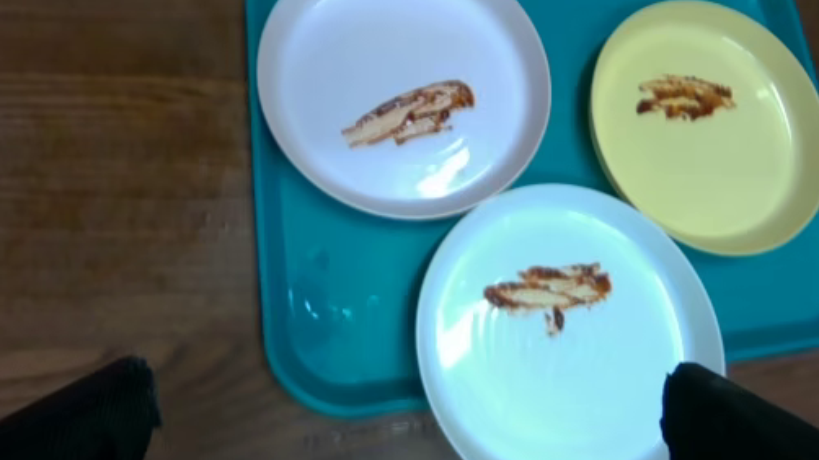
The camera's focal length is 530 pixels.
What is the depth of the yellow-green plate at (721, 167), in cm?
37.8
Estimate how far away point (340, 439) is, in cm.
29.8
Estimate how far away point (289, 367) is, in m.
0.289
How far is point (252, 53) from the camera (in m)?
0.326
